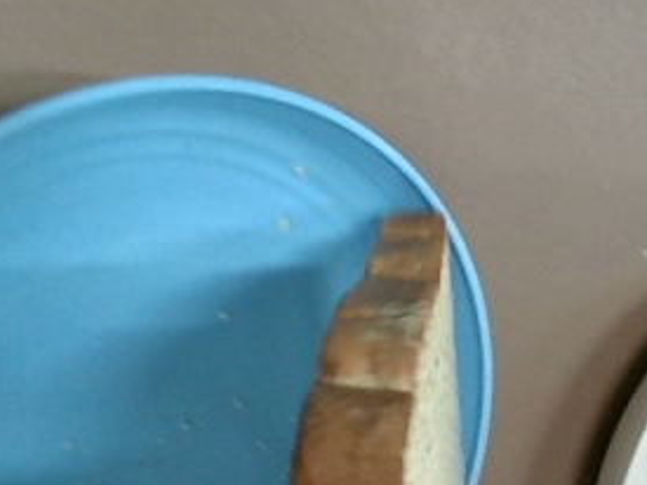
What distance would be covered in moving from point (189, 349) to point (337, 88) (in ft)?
0.274

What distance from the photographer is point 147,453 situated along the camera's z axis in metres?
0.234

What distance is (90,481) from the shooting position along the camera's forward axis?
0.743 feet

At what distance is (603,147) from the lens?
33.0cm

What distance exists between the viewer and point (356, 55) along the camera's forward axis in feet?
0.860

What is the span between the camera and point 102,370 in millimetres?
224

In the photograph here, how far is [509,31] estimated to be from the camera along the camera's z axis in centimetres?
29.3

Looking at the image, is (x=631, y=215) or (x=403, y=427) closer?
(x=403, y=427)

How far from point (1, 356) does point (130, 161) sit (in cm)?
5.3

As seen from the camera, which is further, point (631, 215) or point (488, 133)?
point (631, 215)

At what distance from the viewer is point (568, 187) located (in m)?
0.323

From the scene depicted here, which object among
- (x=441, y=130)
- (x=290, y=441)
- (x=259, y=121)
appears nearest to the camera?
(x=259, y=121)

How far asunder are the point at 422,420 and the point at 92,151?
10.3 centimetres

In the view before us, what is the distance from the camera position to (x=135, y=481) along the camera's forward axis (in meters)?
0.234

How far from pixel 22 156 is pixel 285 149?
0.213 ft

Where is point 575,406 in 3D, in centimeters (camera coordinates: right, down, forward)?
(10.1, 6.5, 35.3)

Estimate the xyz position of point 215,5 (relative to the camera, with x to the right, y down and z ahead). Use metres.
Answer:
(-0.026, -0.058, 0.236)

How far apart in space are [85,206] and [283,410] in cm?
8.2

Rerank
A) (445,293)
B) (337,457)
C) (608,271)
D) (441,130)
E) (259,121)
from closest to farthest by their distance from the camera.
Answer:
(337,457), (445,293), (259,121), (441,130), (608,271)

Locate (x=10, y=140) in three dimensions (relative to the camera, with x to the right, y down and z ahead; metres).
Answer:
(-0.064, -0.021, 0.198)

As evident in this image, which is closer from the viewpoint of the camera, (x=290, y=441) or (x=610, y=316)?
(x=290, y=441)

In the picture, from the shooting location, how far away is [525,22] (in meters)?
0.297

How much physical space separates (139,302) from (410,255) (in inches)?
2.82
